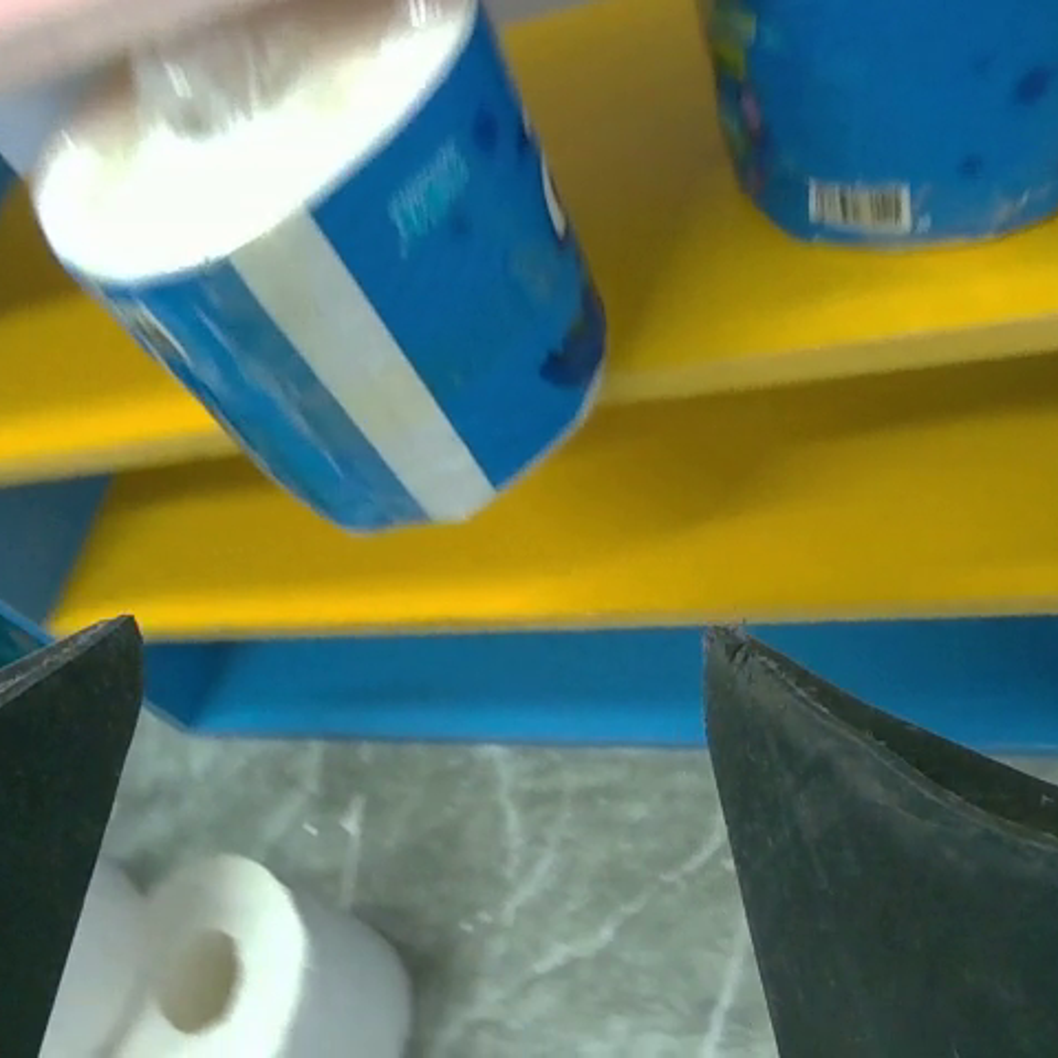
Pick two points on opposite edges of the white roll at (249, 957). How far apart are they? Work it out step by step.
Real size ≈ 11.4 cm
Opposite edges: (153, 957), (397, 957)
Size in the image = 397 - 153 = 244 px
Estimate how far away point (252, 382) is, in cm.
20.9
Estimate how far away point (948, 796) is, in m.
0.081
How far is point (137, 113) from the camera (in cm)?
21.3
